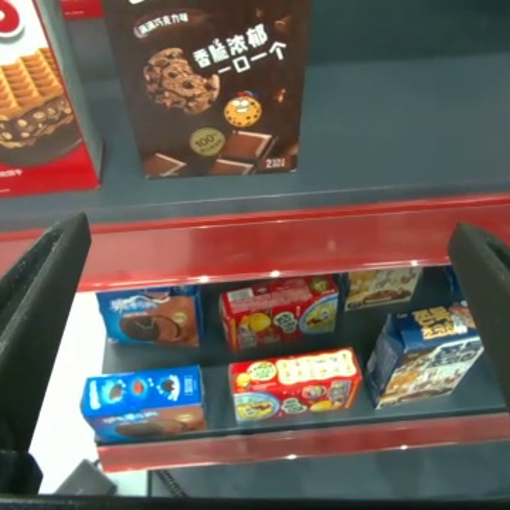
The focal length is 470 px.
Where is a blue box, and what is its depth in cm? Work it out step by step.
Location: (139, 404)
Endpoints: (81, 411), (201, 399)
Size in the image = √((201 − 81)² + (411 − 399)²) = 121 px
True size ≈ 12.3 cm
Depth = focal length × true size / size in the image = 470 × 12.3 / 121 = 47.8 cm
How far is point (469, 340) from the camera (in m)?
0.445
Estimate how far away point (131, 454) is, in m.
0.522
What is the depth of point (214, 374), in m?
0.560
